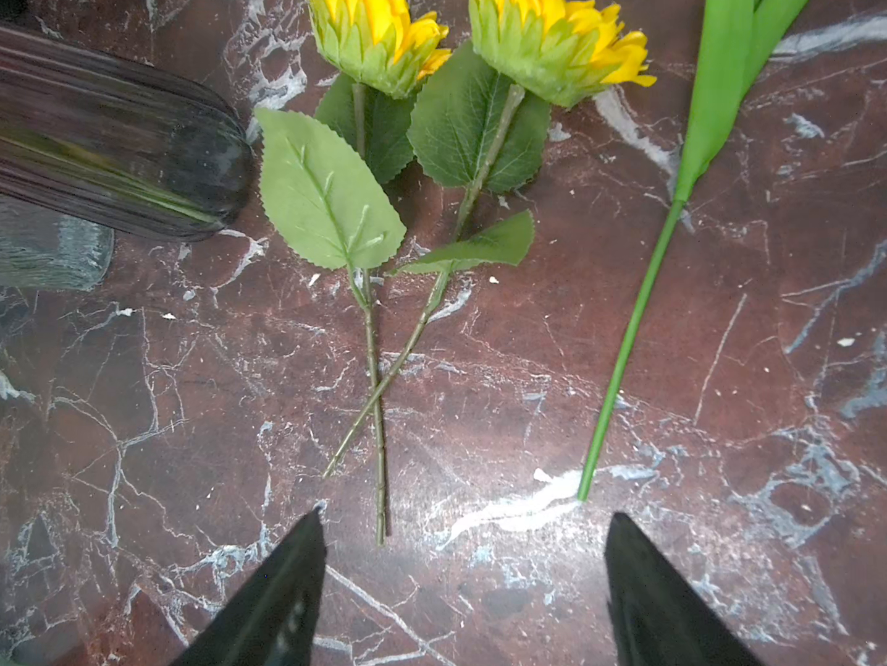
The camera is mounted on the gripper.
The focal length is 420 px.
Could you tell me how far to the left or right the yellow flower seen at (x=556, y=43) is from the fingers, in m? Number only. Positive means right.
+0.036

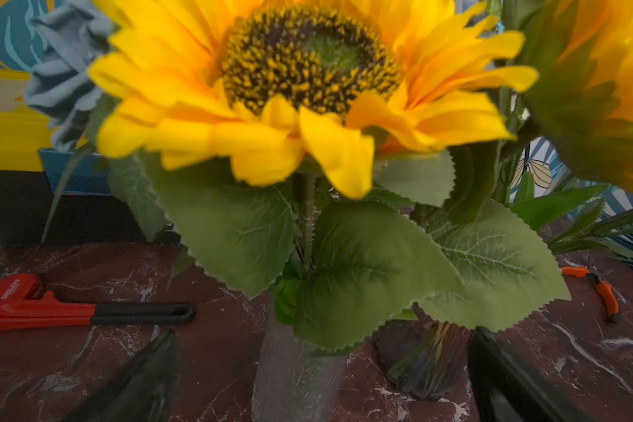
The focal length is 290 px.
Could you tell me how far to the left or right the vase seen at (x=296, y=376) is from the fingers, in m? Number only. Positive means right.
-0.020

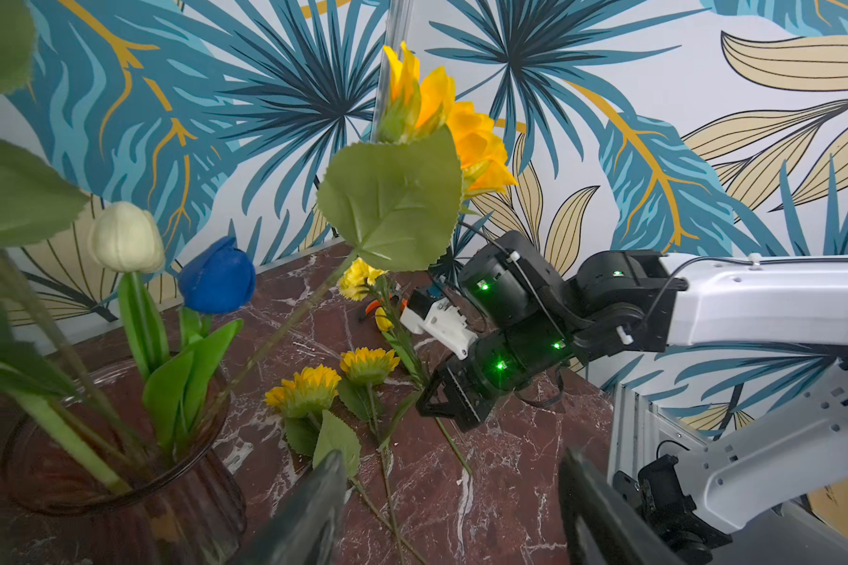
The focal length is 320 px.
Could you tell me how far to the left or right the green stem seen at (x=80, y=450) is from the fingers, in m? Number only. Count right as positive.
-0.219

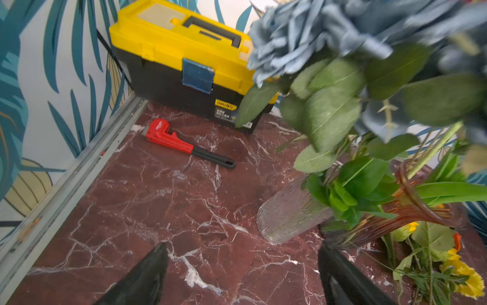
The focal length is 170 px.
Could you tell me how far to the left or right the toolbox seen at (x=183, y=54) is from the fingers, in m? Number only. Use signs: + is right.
-0.120

